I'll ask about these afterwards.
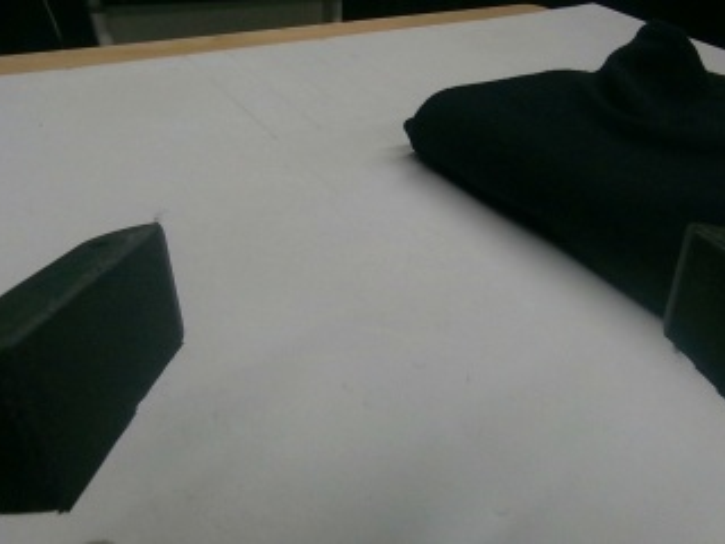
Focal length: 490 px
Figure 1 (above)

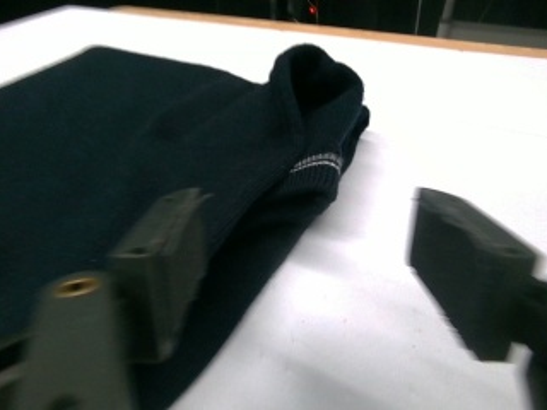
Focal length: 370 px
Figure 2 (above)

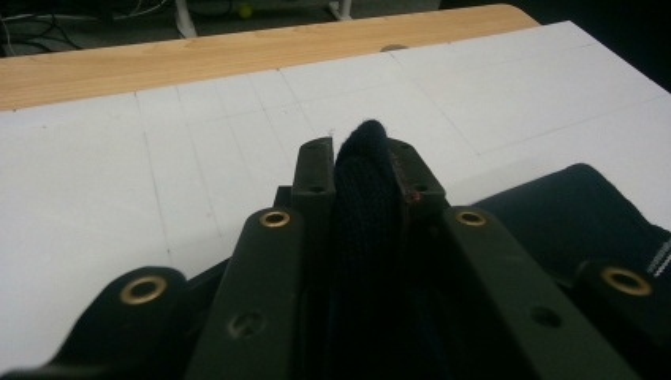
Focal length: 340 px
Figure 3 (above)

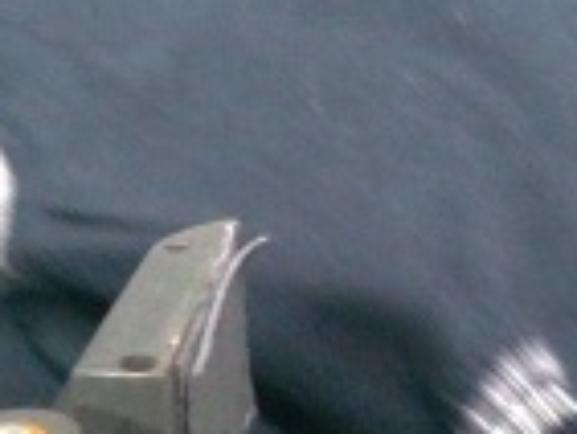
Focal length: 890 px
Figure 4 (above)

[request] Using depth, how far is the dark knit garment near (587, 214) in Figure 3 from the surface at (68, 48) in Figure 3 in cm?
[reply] 171.4 cm
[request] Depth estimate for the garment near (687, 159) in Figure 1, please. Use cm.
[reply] 26.2 cm
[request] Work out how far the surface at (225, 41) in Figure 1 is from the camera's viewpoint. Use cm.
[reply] 47.0 cm
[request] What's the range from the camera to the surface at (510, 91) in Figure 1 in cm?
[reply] 28.6 cm
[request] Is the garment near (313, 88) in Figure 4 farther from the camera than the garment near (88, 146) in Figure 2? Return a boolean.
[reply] true
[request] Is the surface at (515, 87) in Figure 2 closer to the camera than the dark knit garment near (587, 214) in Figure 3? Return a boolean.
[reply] false
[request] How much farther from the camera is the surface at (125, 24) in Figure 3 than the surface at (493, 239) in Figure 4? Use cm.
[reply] 122.5 cm
